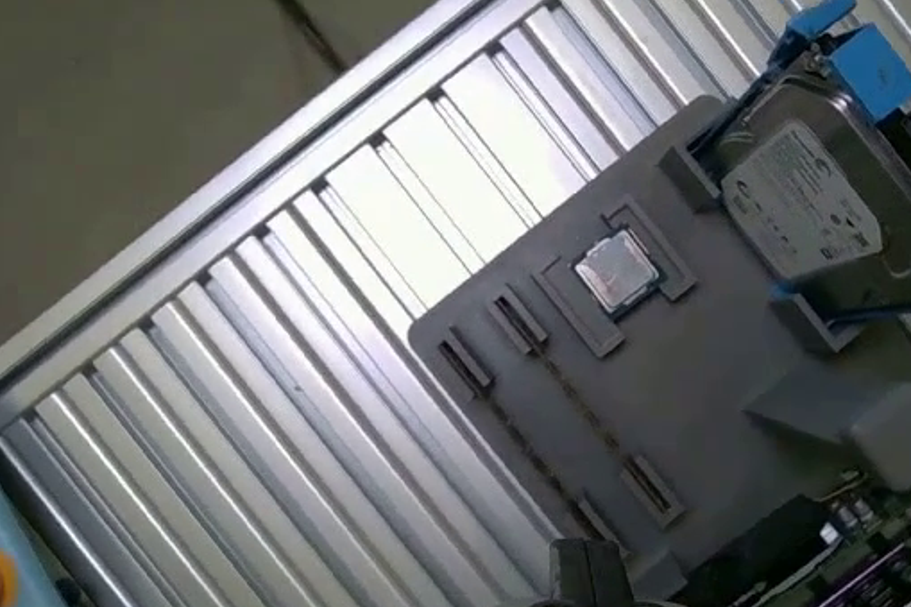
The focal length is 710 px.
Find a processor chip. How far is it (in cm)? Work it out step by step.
Location: (614, 271)
Opposite edges: (597, 242), (639, 300)
Size in pixels = sqrt((639 - 597)^2 + (300 - 242)^2) = 72 px
True size: about 3.6 cm
Depth = focal length * true size / size in pixels = 710 * 3.6 / 72 = 35.5 cm
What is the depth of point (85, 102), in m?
1.12
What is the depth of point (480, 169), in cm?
37.5
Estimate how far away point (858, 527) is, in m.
0.30
